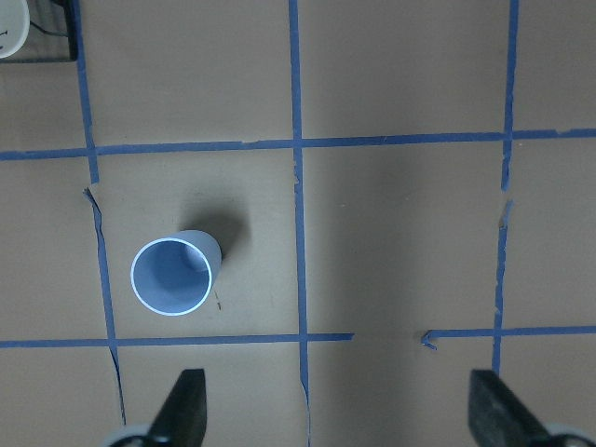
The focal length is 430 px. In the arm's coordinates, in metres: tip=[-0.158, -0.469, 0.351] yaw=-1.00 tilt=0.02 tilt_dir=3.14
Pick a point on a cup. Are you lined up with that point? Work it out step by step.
Cup: pixel (174, 270)
Spot straight below the gripper: (315, 235)
Error right in the picture ≈ -0.167 m
Error up in the picture ≈ -0.036 m
Picture right, in the arm's axes = (cos(yaw), sin(yaw)) = (cos(-1.00), sin(-1.00)) = (0.540, -0.841)
Picture up, in the arm's axes = (-sin(yaw), cos(yaw)) = (0.841, 0.540)
Move = error right × picture right + error up × picture up = -0.167 × (0.540, -0.841) + (-0.036) × (0.841, 0.540) = (-0.120, 0.121) m
Target = tip + move = (-0.158, -0.469) + (-0.120, 0.121) = (-0.278, -0.348) m
Distance to move = √((-0.120)² + 0.121²) = 0.170 m
Lined up (within 0.02 m)? 0.170 ≥ 0.02, so no
